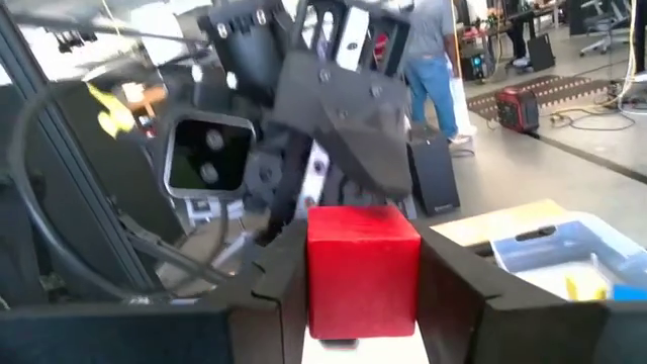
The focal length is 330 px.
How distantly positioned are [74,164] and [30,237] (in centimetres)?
24.3

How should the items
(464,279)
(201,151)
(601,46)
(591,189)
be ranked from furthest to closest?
1. (601,46)
2. (591,189)
3. (201,151)
4. (464,279)

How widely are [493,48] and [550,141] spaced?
2502mm

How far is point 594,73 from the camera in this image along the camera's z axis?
12.437ft

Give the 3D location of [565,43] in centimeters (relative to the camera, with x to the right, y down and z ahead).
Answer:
(354.8, -198.6, 470.6)

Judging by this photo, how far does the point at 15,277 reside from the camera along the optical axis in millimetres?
629

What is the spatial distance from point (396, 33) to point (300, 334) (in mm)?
138

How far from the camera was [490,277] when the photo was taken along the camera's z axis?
0.07m

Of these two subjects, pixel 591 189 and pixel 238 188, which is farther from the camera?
pixel 591 189

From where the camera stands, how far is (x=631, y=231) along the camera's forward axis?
5.364 feet

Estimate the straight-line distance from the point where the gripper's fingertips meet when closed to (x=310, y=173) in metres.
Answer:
0.06

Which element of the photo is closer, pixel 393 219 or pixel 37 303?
pixel 393 219

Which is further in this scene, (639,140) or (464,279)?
(639,140)

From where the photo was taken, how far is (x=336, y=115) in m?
0.13

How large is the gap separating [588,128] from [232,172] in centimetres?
363.3

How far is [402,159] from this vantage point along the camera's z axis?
0.11 m

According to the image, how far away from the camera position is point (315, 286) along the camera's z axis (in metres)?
0.09

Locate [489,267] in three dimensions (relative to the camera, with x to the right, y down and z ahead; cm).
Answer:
(3.7, 1.9, 7.1)

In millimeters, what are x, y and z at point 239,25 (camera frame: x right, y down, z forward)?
(-52, -96, 202)

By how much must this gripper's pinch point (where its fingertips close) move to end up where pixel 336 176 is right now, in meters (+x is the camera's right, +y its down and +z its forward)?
(-0.004, -0.020, 0.057)

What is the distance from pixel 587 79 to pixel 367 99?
476.3 cm

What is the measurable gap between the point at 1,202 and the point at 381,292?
0.79m

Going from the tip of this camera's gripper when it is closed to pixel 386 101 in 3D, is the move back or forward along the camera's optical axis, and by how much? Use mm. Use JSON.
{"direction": "forward", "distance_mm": 36}

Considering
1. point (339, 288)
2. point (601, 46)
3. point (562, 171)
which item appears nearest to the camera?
point (339, 288)

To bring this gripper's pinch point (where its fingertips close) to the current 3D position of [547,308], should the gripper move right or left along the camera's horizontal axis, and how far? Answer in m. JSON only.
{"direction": "right", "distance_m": 0.021}

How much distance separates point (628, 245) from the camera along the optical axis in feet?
1.27

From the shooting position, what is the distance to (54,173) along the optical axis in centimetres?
52.3
